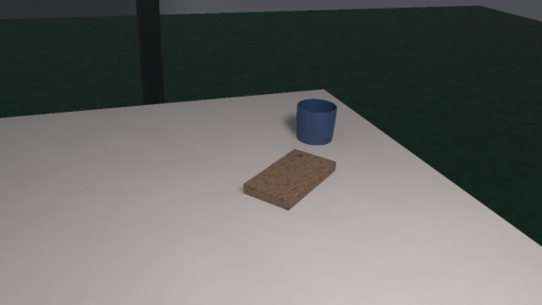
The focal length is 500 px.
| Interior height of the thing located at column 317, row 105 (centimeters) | 4.6 |
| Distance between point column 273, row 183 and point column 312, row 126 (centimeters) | 14.6 |
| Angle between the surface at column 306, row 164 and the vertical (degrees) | 90 |
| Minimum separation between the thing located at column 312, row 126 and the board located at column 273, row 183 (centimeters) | 4.7 |
